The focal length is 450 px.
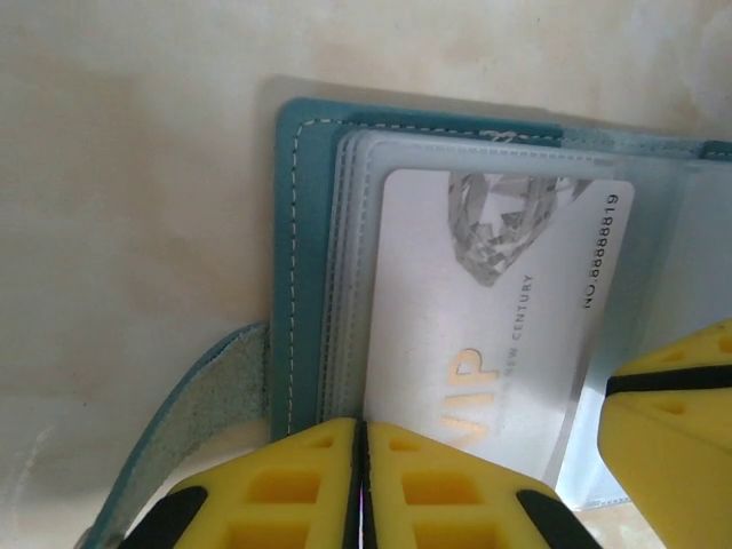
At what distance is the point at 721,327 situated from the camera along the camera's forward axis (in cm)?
10.2

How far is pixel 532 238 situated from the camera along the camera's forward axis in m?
0.088

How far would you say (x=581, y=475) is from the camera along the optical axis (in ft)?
0.397

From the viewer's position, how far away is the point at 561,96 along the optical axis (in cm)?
9.3

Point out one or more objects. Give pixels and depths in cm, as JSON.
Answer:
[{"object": "card holder", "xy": [284, 287], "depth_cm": 8.0}]

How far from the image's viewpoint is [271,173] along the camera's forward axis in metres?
0.080

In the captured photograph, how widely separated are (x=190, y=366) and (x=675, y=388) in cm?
9.7

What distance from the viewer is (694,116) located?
0.106m

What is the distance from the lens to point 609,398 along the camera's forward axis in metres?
0.094

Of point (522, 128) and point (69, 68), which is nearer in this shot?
point (69, 68)

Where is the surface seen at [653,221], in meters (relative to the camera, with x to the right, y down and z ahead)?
(0.067, -0.013, 0.101)

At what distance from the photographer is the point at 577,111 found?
0.314 ft

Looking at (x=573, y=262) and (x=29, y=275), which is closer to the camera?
(x=29, y=275)

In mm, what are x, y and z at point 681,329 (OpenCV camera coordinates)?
(83, 13, 115)

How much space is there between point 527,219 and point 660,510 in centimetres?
5.9

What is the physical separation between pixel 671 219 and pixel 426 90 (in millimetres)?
66

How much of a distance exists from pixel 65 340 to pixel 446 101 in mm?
81
